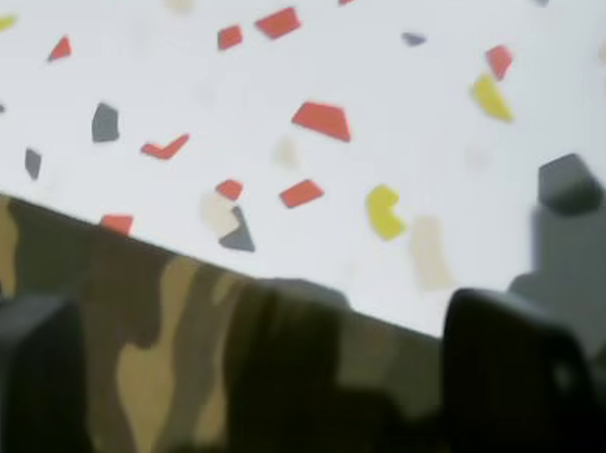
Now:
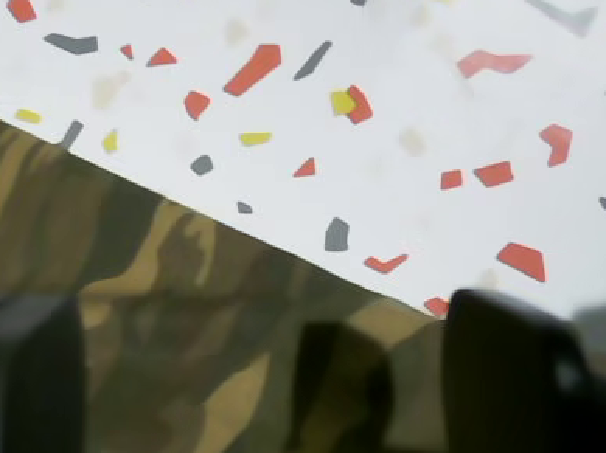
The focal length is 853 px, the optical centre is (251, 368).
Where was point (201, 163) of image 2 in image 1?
out of view
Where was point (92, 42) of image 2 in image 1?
out of view
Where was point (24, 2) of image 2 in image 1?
out of view
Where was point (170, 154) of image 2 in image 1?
out of view
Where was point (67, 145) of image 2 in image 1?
out of view
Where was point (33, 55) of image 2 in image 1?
out of view
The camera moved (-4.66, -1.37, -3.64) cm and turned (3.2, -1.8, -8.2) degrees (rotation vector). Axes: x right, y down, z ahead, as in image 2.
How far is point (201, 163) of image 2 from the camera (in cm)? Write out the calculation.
In image 1: out of view, so can't triangulate
Depth by eye ≈ 26.2 cm
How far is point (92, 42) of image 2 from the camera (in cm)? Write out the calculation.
In image 1: out of view, so can't triangulate
Depth by eye ≈ 27.4 cm
